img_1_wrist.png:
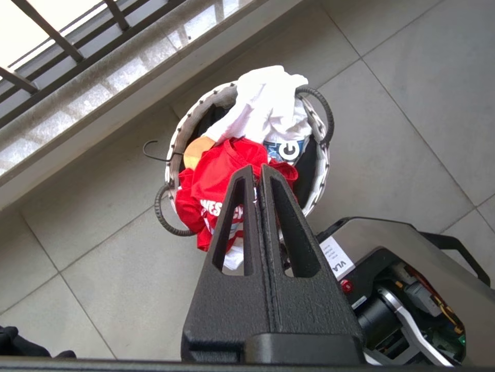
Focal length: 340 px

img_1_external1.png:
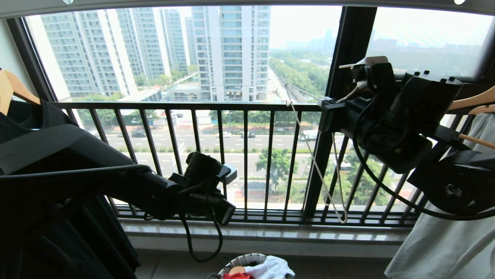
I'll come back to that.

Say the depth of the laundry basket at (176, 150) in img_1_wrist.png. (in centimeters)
I'd estimate 77.1 cm.
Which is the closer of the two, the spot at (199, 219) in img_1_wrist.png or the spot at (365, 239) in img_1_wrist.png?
The spot at (199, 219) in img_1_wrist.png is closest.
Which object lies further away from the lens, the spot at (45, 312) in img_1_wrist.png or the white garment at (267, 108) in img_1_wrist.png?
It's the spot at (45, 312) in img_1_wrist.png.
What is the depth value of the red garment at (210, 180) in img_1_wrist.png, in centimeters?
I'd estimate 70.1 cm.
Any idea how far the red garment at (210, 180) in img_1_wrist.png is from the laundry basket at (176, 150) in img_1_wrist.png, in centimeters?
13.3 cm
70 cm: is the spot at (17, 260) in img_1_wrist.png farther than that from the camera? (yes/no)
yes
